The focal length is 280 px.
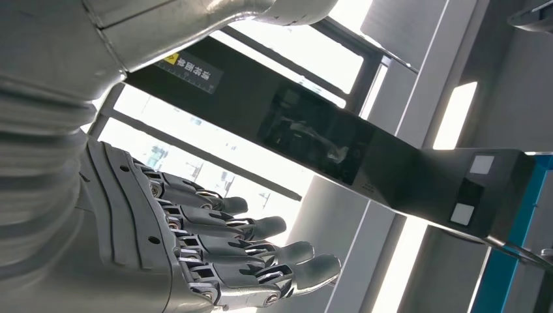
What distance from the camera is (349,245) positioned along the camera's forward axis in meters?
2.224

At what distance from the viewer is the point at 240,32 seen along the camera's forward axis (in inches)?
97.34

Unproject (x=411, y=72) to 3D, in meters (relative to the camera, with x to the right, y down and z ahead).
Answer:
(1.245, -0.802, 2.544)

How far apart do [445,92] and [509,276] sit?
1.809m

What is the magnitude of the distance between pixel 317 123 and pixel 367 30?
7.871 ft

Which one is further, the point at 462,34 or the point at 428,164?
the point at 462,34

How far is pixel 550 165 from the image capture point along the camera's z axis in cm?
134.5

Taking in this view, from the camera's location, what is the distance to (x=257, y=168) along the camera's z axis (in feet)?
7.672

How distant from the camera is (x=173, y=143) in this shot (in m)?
2.227

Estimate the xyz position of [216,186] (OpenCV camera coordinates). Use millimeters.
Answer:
(-478, 217, 2280)

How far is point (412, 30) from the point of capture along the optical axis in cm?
258.2

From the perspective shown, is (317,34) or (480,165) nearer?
(480,165)

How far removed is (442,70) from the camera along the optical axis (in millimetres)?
2547

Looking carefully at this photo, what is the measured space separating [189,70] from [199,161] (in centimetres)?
182.5

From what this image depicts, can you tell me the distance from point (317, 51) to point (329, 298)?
211.2 cm

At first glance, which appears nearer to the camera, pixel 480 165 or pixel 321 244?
pixel 480 165

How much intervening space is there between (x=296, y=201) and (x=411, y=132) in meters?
1.193

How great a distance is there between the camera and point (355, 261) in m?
2.208

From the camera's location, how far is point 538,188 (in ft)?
4.388

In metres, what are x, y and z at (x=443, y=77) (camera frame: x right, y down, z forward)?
(1.539, -0.750, 2.543)

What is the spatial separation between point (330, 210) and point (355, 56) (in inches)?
56.97
